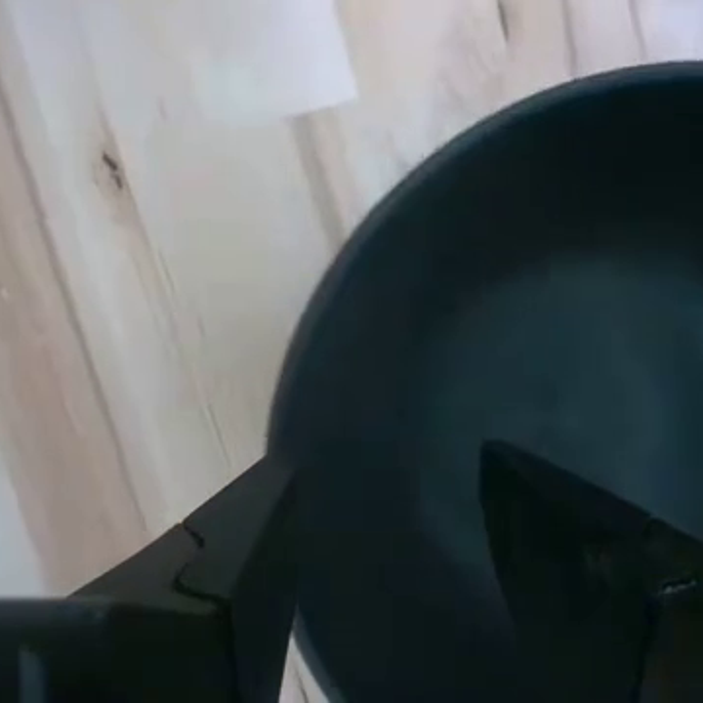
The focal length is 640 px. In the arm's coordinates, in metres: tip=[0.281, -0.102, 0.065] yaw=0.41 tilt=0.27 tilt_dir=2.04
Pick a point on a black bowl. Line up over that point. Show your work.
Black bowl: at (639, 291)
Where the gripper would land: (381, 422)
Error right in the image ≈ 0.066 m
Error up in the image ≈ 0.030 m
Image right, in the arm's axes = (cos(yaw), sin(yaw)) = (cos(0.41), sin(0.41)) = (0.917, 0.399)
Image up, in the arm's axes = (-sin(yaw), cos(yaw)) = (-0.399, 0.917)
Move = error right · image right + error up · image up = 0.066 · (0.917, 0.399) + 0.030 · (-0.399, 0.917) = (0.049, 0.054) m
Target = tip + move = (0.281, -0.102) + (0.049, 0.054) = (0.330, -0.048) m
Length of the move = √(0.049² + 0.054²) = 0.073 m
Already lined up (within 0.02 m)? 0.073 ≥ 0.02, so no
